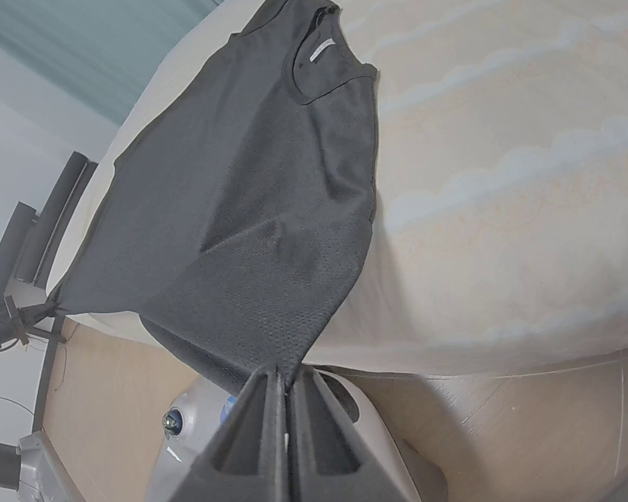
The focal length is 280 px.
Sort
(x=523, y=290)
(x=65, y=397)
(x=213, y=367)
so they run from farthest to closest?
(x=65, y=397), (x=213, y=367), (x=523, y=290)

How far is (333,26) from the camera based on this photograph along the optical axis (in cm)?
24.1

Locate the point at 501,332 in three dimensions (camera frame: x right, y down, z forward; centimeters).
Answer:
(9.3, 4.1, 12.2)

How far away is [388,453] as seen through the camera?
274mm

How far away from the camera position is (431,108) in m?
0.147

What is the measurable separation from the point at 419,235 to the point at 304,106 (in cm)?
14.4

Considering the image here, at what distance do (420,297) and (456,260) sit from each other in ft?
0.078

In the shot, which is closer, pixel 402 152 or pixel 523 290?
pixel 523 290

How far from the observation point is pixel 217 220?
0.672ft

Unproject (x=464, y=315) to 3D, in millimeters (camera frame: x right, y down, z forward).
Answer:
(72, 31, 123)

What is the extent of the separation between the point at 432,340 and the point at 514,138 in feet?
0.358

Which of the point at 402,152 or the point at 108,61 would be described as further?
the point at 108,61

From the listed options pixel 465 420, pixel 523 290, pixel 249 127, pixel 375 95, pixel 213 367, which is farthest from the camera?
pixel 465 420

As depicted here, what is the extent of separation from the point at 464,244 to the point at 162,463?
1.871 ft

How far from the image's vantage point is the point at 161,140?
398mm

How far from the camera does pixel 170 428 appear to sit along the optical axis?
36.8cm

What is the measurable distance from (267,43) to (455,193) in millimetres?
335

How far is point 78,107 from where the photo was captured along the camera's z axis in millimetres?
1745

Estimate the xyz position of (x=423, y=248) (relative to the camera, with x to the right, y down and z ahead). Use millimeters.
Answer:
(52, -1, 128)

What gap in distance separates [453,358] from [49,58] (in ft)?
9.604

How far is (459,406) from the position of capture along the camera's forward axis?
41.5 centimetres

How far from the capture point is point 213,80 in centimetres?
36.4

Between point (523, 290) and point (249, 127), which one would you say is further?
point (249, 127)
